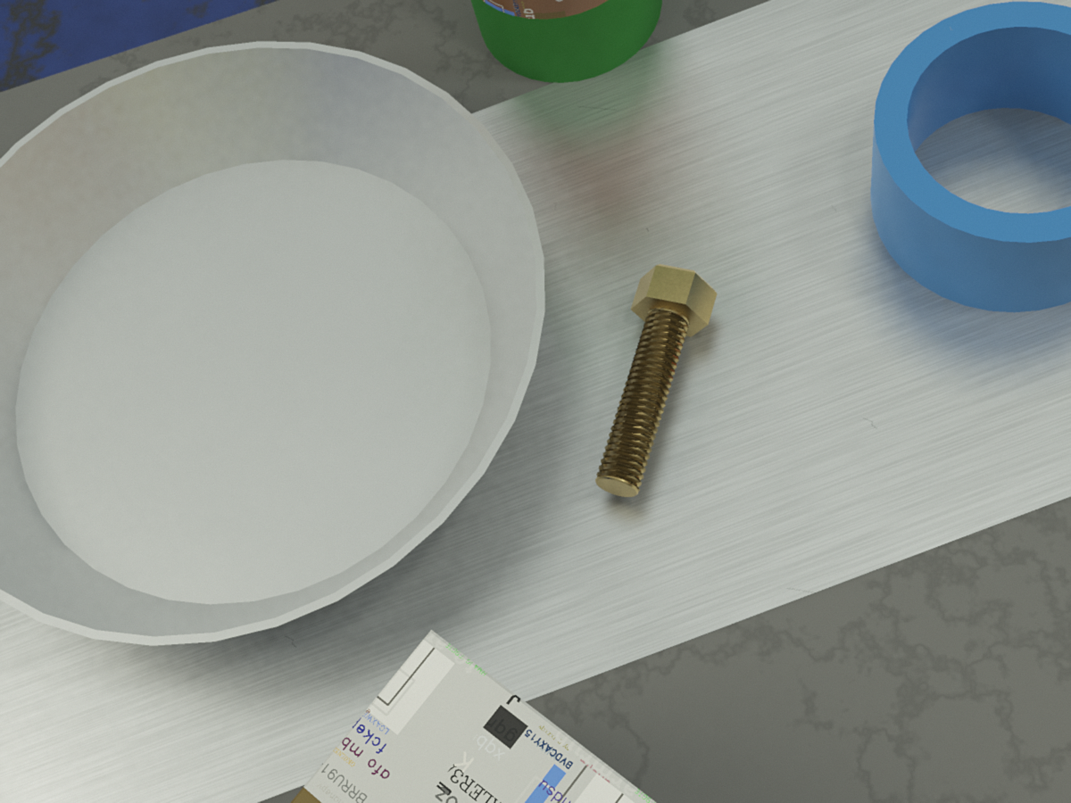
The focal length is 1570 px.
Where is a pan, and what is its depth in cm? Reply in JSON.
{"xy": [250, 337], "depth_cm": 59.7}
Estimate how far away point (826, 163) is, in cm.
59.2
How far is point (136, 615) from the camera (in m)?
0.532
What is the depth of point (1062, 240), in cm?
51.0
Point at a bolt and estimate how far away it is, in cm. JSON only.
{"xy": [652, 370], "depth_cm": 54.7}
